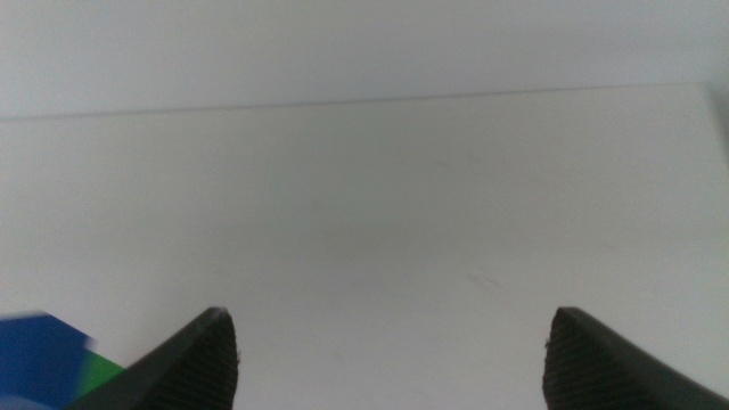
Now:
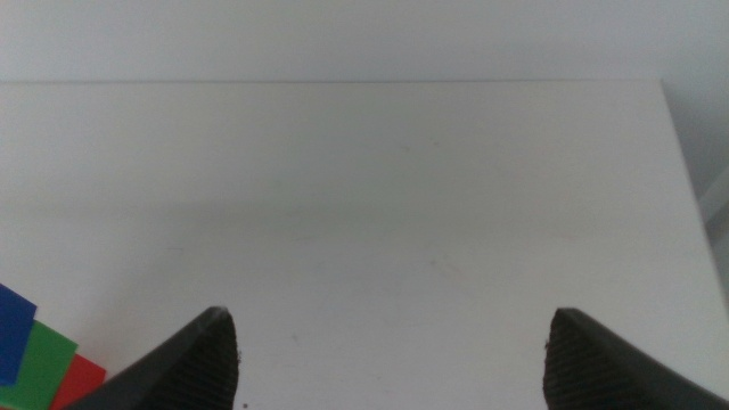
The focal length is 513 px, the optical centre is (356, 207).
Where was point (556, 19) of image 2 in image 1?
[587, 22]
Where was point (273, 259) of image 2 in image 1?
[314, 278]
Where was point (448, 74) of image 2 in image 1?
[477, 83]
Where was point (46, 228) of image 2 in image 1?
[93, 257]
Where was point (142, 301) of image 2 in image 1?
hidden
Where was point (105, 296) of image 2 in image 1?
[153, 322]
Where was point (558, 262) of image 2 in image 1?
[603, 271]
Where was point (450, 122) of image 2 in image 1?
[482, 131]
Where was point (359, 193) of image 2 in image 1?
[394, 208]
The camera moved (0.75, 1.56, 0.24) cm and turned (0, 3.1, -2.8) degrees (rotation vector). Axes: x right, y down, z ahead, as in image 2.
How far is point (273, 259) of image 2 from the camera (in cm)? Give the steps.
In image 1: (314, 278)
Lens distortion: small
Corrected for the turn = (314, 278) rotated by (0, -3.1, 2.8) degrees = (282, 276)
Shift in y = 276 - 259 = 17 px
Pixels from centre = 276 - 207 = 69 px
Depth = (focal length * move down - pixels from centre * move ahead) / shift = (513 * 1.56 - 69 * 0.24) / 17 = (800.28 - 16.56) / 17 = 783.72 / 17 = 46.1 cm
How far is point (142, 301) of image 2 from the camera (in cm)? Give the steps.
In image 1: hidden, so can't triangulate
Depth ≈ 44.7 cm
